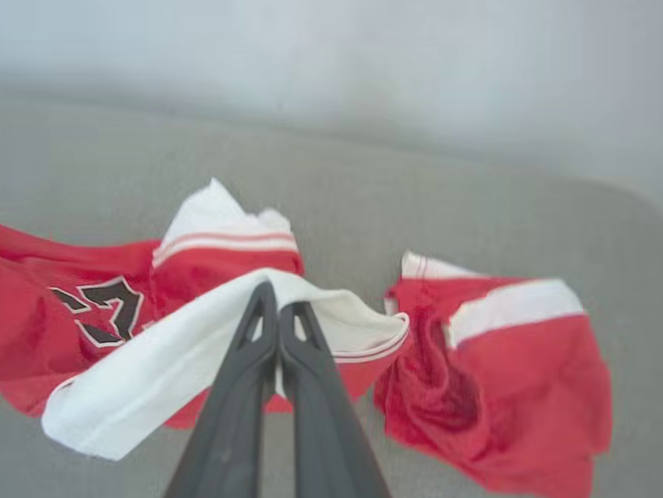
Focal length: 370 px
Query: By what amount is pixel column 281, row 164 deeper than pixel column 122, row 480 (mm)?
Result: 139mm.
Query: Distance, pixel column 152, row 16 to pixel column 558, row 129 (mm)?
Result: 508mm.
Query: Could you estimate how far pixel column 18, row 107 is from the camera (mm)?
Result: 415mm.
Query: pixel column 558, row 129 vs pixel column 635, row 261, which is further away
Result: Pixel column 558, row 129.
Query: Distance of pixel column 635, row 261 relative to pixel column 281, row 164 (mm)?
Result: 368mm.
Query: Tell me how far it is between pixel column 122, row 480 and pixel column 459, row 69. Measure in mm.
Result: 507mm.
Query: Quick one: depth of pixel column 459, row 69 (mm)?
Result: 427mm.
Query: Depth estimate for pixel column 152, row 16, please. Measure in mm.
Result: 408mm.
